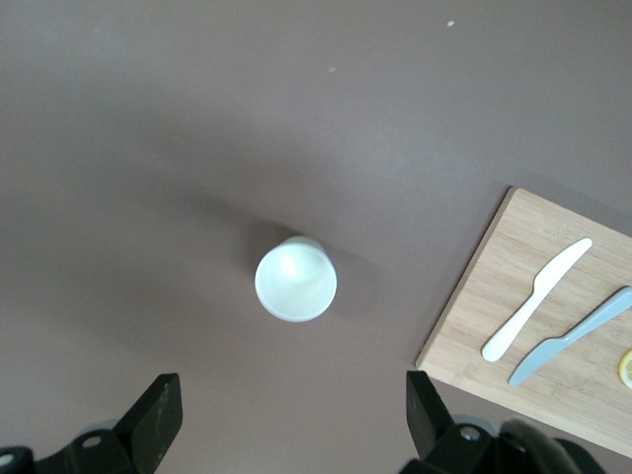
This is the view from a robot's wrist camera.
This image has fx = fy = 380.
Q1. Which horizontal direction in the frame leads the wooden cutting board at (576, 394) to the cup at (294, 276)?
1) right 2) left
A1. 2

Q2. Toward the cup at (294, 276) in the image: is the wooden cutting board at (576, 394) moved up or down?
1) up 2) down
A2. 1

